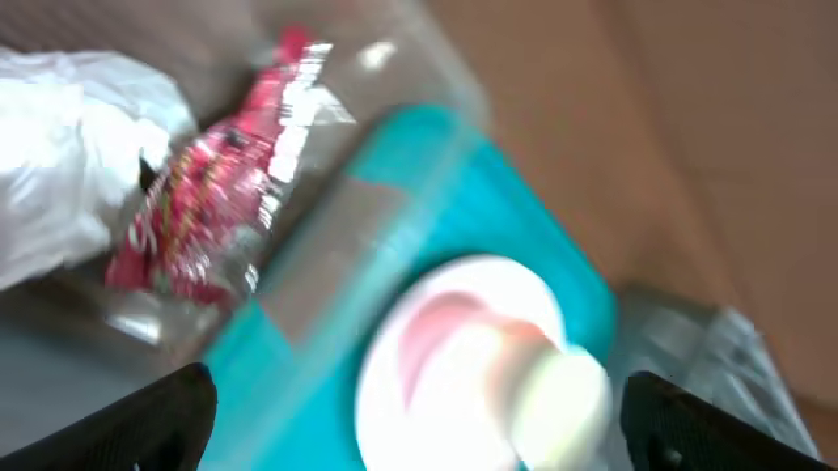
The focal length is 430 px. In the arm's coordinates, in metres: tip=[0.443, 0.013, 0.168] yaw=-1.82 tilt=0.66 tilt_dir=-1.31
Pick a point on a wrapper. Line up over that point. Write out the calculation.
Wrapper: at (210, 196)
Going straight down, the gripper lands at: (253, 263)
Error right in the image ≈ -0.020 m
Error up in the image ≈ 0.035 m
Image right, in the arm's axes = (cos(yaw), sin(yaw)) = (cos(-1.82), sin(-1.82)) = (-0.247, -0.969)
Image up, in the arm's axes = (-sin(yaw), cos(yaw)) = (0.969, -0.247)
Move = error right × image right + error up × image up = -0.020 × (-0.247, -0.969) + 0.035 × (0.969, -0.247) = (0.039, 0.011) m
Target = tip + move = (0.443, 0.013) + (0.039, 0.011) = (0.482, 0.024) m
Length of the move = √(0.039² + 0.011²) = 0.041 m
Lined up before the move (within 0.02 m)? 0.041 ≥ 0.02, so no
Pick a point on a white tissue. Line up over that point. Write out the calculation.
White tissue: at (53, 144)
Going straight down, the gripper lands at: (253, 263)
Error right in the image ≈ -0.072 m
Error up in the image ≈ 0.056 m
Image right, in the arm's axes = (cos(yaw), sin(yaw)) = (cos(-1.82), sin(-1.82)) = (-0.247, -0.969)
Image up, in the arm's axes = (-sin(yaw), cos(yaw)) = (0.969, -0.247)
Move = error right × image right + error up × image up = -0.072 × (-0.247, -0.969) + 0.056 × (0.969, -0.247) = (0.072, 0.056) m
Target = tip + move = (0.443, 0.013) + (0.072, 0.056) = (0.515, 0.069) m
Length of the move = √(0.072² + 0.056²) = 0.091 m
Lined up before the move (within 0.02 m)? 0.091 ≥ 0.02, so no
